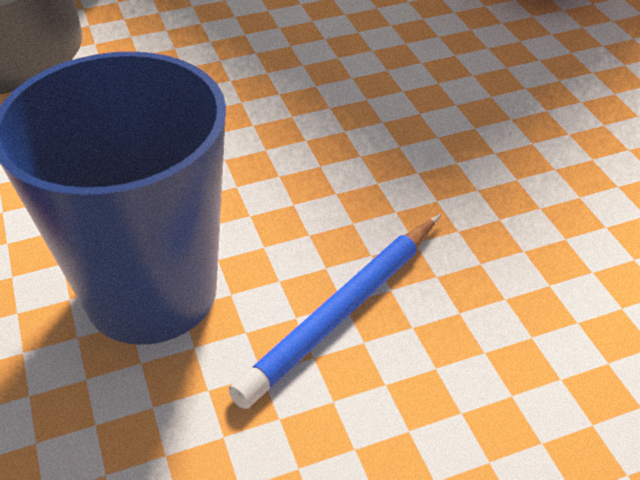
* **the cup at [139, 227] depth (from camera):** 25.5 centimetres
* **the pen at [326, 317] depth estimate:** 30.8 centimetres
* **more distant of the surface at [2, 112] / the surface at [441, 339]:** The surface at [441, 339]
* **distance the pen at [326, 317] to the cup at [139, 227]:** 8.6 centimetres
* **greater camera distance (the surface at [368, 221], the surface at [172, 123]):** The surface at [368, 221]
